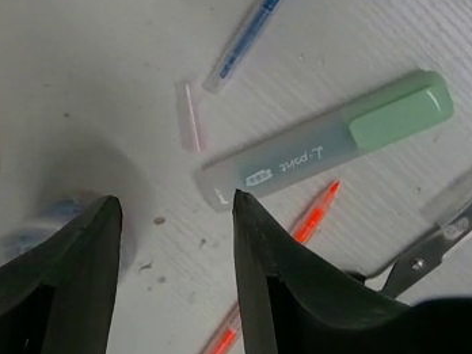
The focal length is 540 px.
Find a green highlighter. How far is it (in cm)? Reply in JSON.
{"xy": [411, 105], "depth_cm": 22.9}
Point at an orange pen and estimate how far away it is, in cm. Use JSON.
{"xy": [221, 342], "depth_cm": 27.7}
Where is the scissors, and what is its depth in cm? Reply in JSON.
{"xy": [426, 254], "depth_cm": 25.4}
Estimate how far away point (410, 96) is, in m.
0.229
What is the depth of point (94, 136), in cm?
26.8
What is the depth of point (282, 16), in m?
0.243
